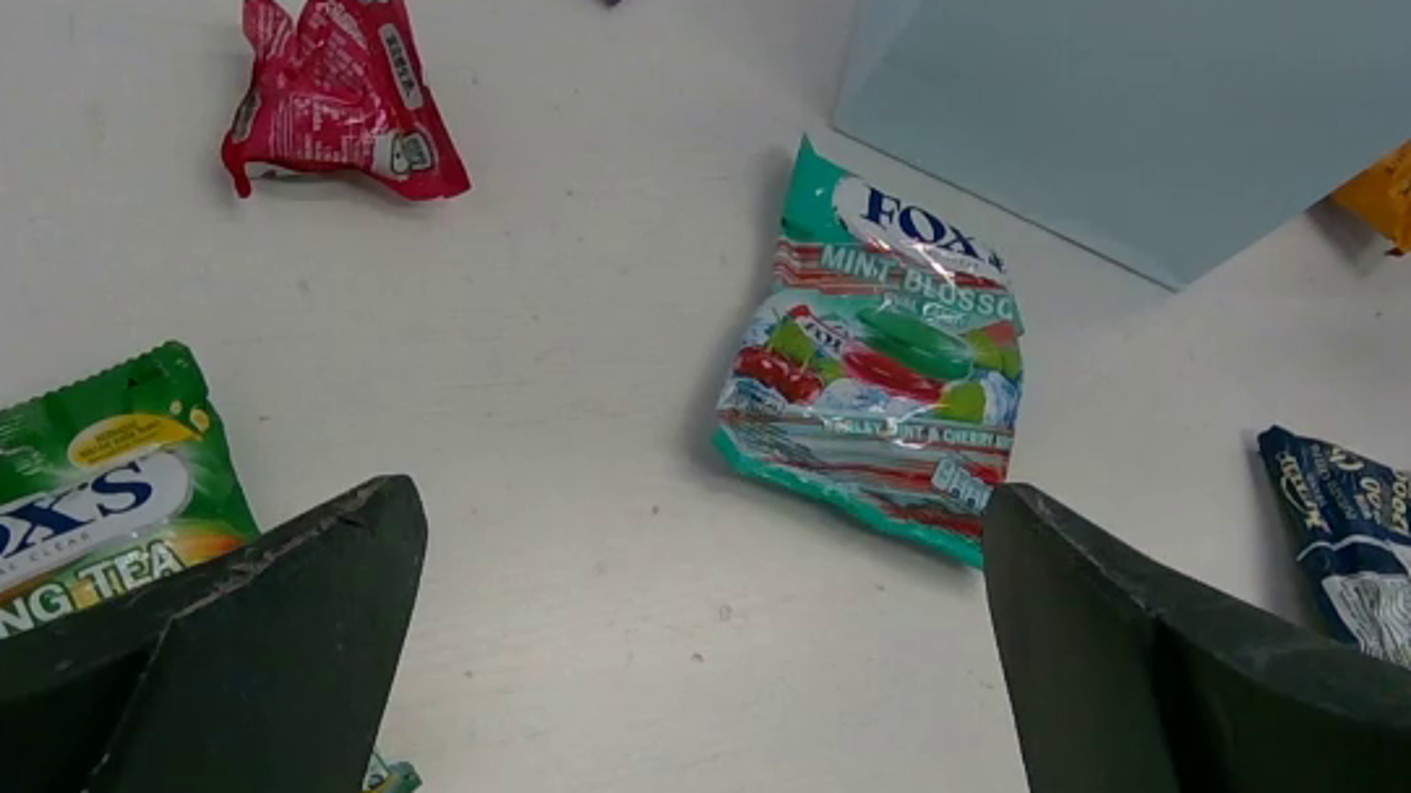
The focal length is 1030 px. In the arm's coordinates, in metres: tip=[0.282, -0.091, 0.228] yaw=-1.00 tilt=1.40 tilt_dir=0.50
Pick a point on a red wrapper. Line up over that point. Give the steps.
Red wrapper: pixel (340, 97)
Where the gripper would land: (461, 738)
Gap right in the image: about -0.076 m
Gap up in the image: about 0.207 m
Image right, in the arm's axes = (cos(yaw), sin(yaw)) = (cos(-1.00), sin(-1.00)) = (0.540, -0.841)
Image up, in the arm's axes = (-sin(yaw), cos(yaw)) = (0.841, 0.540)
Move = gap right * image right + gap up * image up = -0.076 * (0.540, -0.841) + 0.207 * (0.841, 0.540) = (0.133, 0.176) m
Target = tip + move = (0.282, -0.091) + (0.133, 0.176) = (0.415, 0.085) m
Distance to move = sqrt(0.133^2 + 0.176^2) = 0.221 m
Lined up before moving (within 0.02 m)? 0.221 >= 0.02, so no
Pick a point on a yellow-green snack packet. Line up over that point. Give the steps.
Yellow-green snack packet: pixel (66, 502)
Where the gripper would land: (461, 738)
Gap right in the image: about -0.122 m
Gap up in the image: about 0.051 m
Image right, in the arm's axes = (cos(yaw), sin(yaw)) = (cos(-1.00), sin(-1.00)) = (0.540, -0.841)
Image up, in the arm's axes = (-sin(yaw), cos(yaw)) = (0.841, 0.540)
Move = gap right * image right + gap up * image up = -0.122 * (0.540, -0.841) + 0.051 * (0.841, 0.540) = (-0.023, 0.130) m
Target = tip + move = (0.282, -0.091) + (-0.023, 0.130) = (0.259, 0.039) m
Distance to move = sqrt((-0.023)^2 + 0.130^2) = 0.132 m
Lined up before moving (within 0.02 m)? 0.132 >= 0.02, so no
